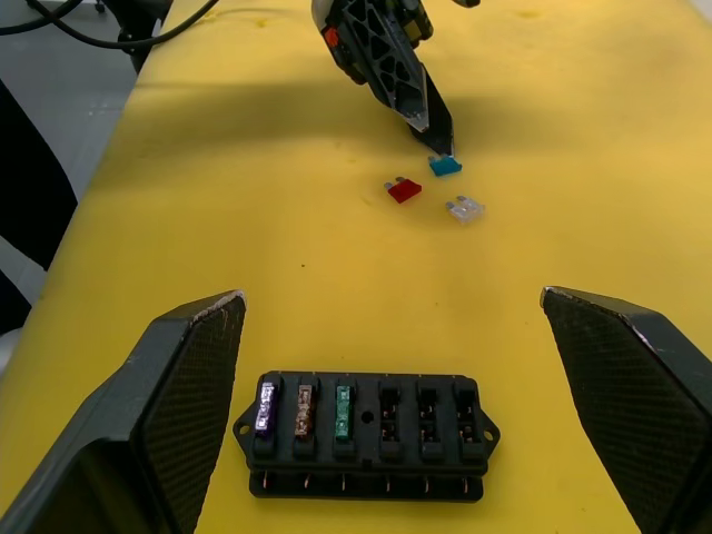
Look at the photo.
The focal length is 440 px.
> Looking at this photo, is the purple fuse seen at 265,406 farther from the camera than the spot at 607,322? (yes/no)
Yes
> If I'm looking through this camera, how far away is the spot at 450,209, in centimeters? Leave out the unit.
26.1
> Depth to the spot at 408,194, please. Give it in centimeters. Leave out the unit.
26.7
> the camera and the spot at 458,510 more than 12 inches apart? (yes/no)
No
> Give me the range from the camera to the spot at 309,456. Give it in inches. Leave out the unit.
6.2
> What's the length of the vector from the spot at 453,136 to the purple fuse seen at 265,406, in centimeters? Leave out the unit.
22.4
